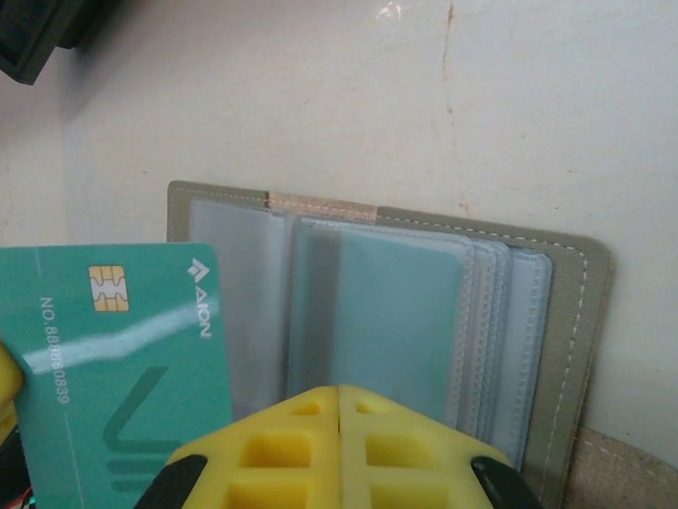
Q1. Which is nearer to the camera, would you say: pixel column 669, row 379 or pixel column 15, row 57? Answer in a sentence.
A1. Pixel column 669, row 379 is closest.

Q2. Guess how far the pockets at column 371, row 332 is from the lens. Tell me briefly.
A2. Estimated at 4.6 in.

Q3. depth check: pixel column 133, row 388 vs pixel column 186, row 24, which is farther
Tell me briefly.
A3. pixel column 186, row 24

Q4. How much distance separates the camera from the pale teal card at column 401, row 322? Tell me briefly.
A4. 4.3 in from the camera.

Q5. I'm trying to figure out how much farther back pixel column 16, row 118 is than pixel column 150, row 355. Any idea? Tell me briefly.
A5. 10.8 in more distance.

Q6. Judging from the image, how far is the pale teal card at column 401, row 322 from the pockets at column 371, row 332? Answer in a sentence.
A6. The distance is about 0.4 in.

